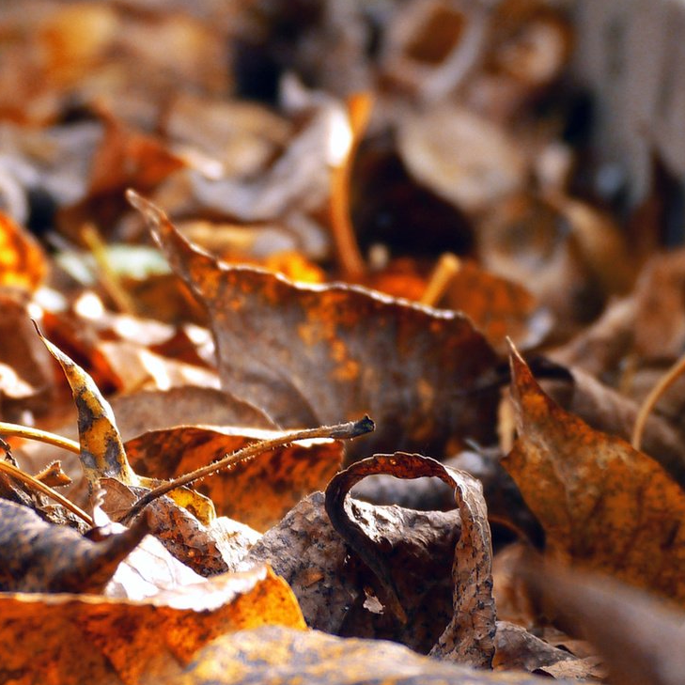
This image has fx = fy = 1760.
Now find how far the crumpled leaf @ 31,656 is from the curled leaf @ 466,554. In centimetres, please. 6.1 centimeters
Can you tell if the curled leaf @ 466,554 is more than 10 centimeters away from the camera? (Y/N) Y
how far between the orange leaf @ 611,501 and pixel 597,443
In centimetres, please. 1.0 centimeters
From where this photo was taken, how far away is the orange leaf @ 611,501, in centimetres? 27.0 centimeters
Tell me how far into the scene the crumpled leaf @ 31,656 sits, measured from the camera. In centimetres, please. 21.3 centimeters
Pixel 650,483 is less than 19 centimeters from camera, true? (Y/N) N
